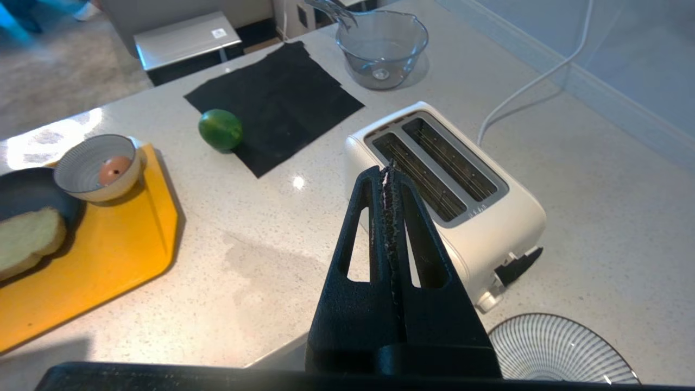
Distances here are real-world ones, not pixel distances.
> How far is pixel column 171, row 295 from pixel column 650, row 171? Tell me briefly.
Roughly 77 cm.
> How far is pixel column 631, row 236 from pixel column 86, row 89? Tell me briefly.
Roughly 247 cm.
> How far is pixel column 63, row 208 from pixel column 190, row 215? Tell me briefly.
Roughly 20 cm.
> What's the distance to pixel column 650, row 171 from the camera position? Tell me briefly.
Estimated at 58 cm.
